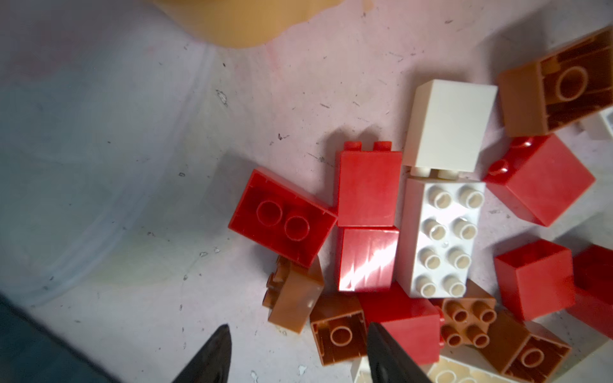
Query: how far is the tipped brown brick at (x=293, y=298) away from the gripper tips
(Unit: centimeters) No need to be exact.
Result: 2 cm
